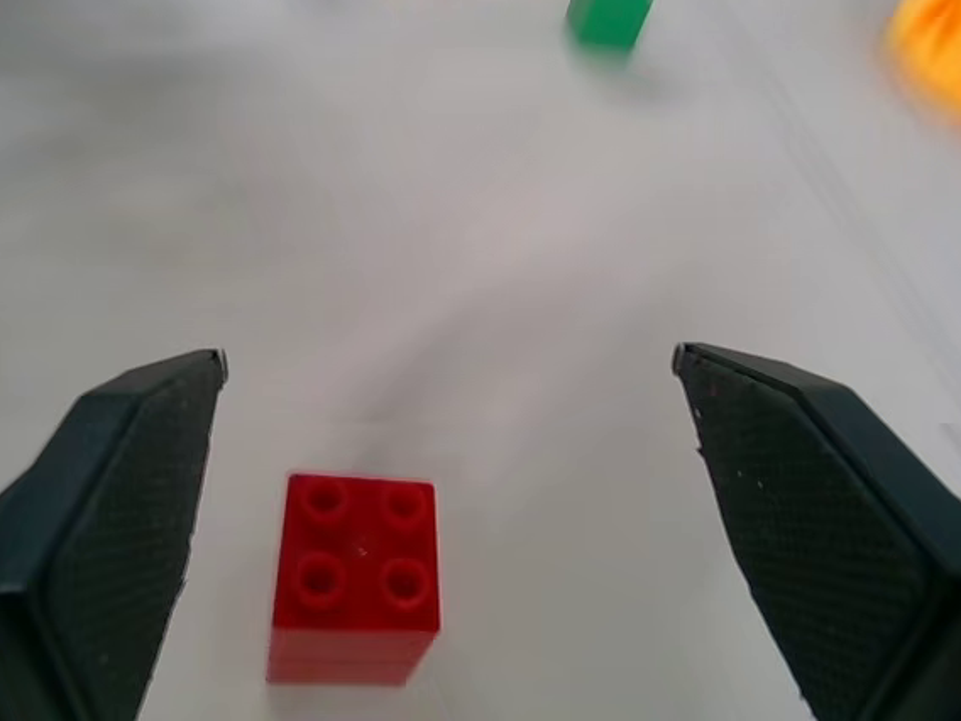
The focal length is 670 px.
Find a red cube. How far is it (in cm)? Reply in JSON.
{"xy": [357, 574], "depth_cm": 13.0}
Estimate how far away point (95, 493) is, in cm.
6.3
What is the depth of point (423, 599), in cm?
12.8
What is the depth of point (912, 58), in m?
0.431
